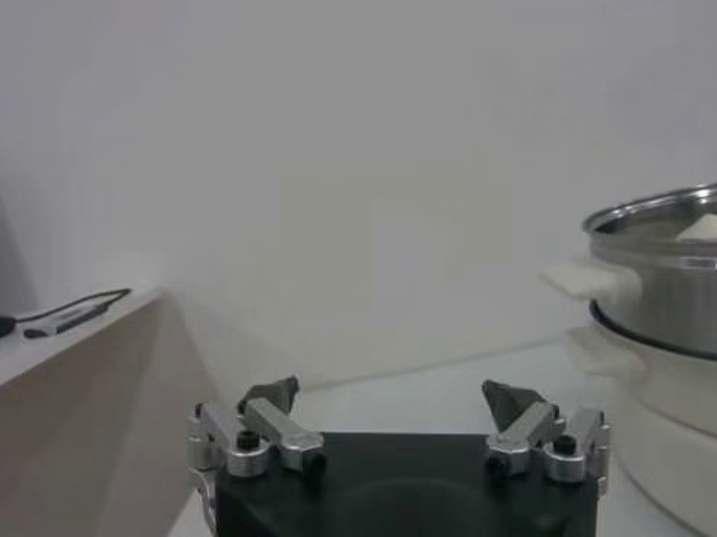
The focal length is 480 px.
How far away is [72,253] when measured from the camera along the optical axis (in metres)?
0.727

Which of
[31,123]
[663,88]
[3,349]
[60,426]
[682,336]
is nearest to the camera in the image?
[682,336]

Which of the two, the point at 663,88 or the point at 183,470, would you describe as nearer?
the point at 663,88

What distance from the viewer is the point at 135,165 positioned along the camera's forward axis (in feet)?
2.284

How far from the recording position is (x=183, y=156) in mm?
690

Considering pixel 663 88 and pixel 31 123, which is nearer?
pixel 663 88

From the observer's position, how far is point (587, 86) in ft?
2.095

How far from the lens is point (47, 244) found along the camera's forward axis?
2.388 feet

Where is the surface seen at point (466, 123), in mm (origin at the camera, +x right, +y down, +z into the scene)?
(149, -200, 657)

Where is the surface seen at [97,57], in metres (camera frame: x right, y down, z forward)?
(-0.361, -0.291, 0.672)

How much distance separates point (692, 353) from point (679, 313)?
0.027 metres

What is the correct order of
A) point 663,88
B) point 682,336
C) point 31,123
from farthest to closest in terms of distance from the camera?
point 31,123 > point 663,88 > point 682,336

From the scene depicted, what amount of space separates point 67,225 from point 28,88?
7.72 inches

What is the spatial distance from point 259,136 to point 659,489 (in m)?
0.604

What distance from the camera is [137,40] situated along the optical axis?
66.4cm

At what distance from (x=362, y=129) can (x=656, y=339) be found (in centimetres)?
46.9

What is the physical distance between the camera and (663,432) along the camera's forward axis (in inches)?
13.18

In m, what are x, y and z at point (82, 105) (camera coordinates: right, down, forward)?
(-0.389, -0.229, 0.685)

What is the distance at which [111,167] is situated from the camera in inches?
27.52

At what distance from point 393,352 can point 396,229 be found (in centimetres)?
18.5

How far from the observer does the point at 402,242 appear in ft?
2.272

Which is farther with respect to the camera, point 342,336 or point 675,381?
point 342,336

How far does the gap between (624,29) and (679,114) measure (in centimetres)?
13.7
